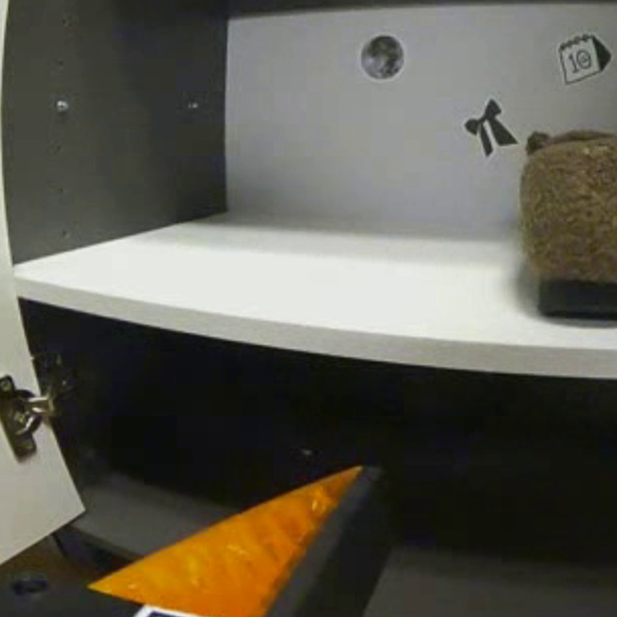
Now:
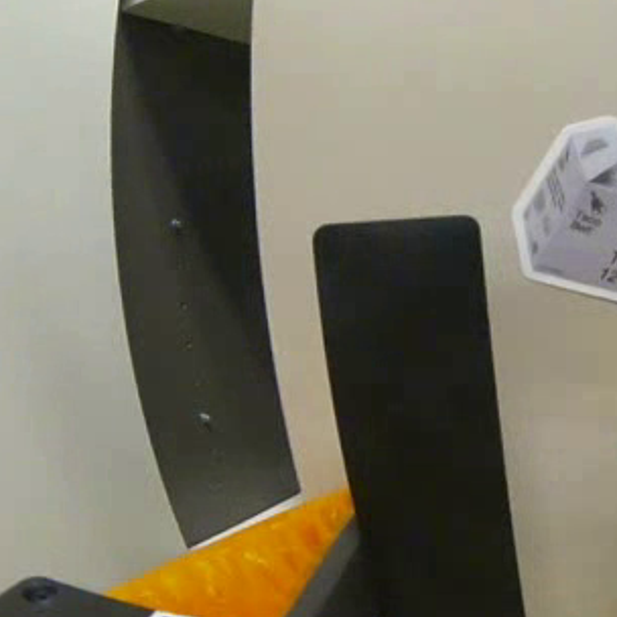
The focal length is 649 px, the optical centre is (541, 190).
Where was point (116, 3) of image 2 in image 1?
out of view
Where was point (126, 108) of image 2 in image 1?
out of view
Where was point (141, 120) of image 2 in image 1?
out of view
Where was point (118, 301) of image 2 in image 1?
out of view
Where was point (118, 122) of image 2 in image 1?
out of view
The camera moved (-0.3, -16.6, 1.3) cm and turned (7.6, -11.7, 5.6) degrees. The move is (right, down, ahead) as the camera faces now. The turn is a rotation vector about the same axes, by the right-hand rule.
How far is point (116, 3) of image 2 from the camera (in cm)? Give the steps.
Match in image 1: out of view, so can't triangulate
Depth ≈ 35.8 cm
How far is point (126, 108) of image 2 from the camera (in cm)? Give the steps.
Match in image 1: out of view, so can't triangulate
Depth ≈ 37.3 cm
